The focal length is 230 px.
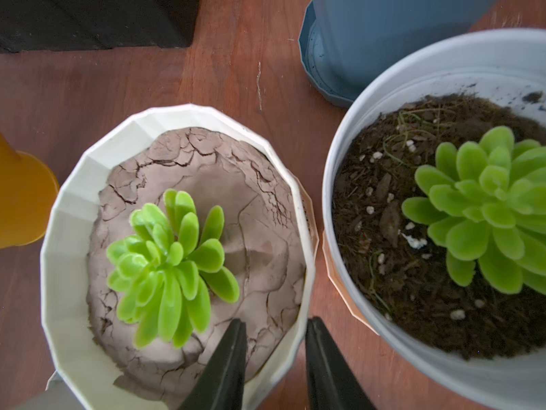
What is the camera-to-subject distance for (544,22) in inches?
7.23

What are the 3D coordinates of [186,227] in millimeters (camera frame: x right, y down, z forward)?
(-41, 10, 109)

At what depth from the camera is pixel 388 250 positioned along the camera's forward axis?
0.116m

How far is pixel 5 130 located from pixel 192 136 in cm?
40.3

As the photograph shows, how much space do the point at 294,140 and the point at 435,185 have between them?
0.466 feet

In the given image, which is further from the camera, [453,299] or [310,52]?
[310,52]

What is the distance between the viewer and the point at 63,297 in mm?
123

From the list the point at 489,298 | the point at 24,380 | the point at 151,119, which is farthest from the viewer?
the point at 24,380

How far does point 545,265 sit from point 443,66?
0.085 m

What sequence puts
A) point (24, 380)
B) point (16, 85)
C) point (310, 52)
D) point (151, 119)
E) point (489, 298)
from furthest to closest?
point (16, 85), point (24, 380), point (310, 52), point (151, 119), point (489, 298)

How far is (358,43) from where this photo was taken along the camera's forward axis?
14.4 centimetres

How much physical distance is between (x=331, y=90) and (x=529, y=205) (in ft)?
0.538

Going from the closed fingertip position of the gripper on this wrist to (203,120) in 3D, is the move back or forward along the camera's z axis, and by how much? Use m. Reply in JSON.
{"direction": "forward", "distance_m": 0.027}

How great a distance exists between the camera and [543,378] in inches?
3.39

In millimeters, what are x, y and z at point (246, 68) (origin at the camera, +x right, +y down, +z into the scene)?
(-29, -140, 250)

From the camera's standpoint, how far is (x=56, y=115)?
1.029 ft

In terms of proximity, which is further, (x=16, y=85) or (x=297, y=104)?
(x=16, y=85)

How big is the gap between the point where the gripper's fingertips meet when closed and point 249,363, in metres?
0.019

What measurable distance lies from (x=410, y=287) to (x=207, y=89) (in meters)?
0.259

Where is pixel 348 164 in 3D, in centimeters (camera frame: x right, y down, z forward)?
(4.3, -2.2, 13.0)

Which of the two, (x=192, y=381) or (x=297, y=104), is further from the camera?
(x=297, y=104)

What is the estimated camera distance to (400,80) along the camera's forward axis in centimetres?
10.6

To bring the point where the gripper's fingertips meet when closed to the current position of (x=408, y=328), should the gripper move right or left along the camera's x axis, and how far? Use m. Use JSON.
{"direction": "right", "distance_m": 0.061}

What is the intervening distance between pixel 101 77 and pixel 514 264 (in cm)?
42.4

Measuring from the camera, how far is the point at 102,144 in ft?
0.413

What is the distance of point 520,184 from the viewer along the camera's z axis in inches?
3.59

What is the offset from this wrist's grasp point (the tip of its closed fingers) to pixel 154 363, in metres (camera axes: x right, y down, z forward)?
(-0.059, 0.021, 0.016)
